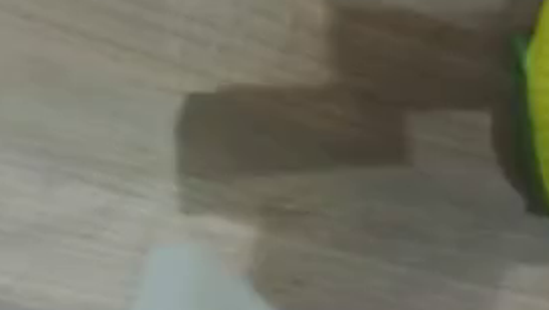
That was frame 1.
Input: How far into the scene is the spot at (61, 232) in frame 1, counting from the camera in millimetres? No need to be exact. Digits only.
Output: 265
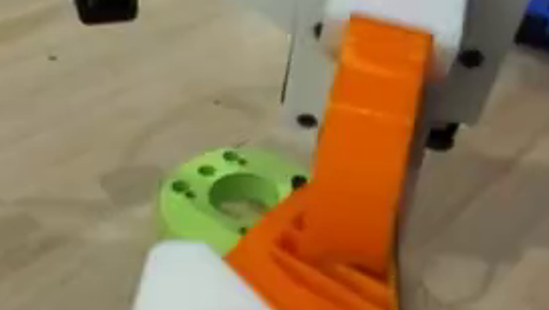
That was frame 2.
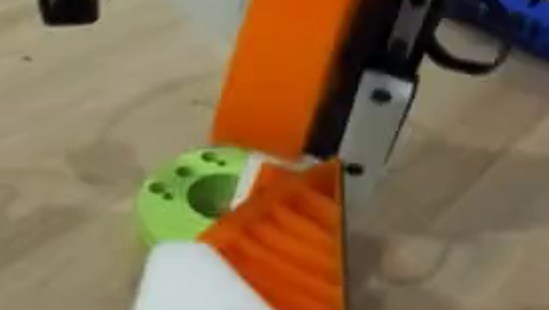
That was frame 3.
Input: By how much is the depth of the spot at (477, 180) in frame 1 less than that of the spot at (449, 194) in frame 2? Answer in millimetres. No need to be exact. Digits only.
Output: 179
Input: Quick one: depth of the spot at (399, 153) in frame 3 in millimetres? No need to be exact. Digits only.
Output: 475
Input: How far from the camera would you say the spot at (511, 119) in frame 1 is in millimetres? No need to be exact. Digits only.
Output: 259
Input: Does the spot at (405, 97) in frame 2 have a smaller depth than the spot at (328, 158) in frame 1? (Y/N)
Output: Y.
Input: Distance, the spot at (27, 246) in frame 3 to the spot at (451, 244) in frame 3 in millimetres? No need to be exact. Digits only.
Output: 229
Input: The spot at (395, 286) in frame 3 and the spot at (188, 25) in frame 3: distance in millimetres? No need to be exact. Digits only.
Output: 301
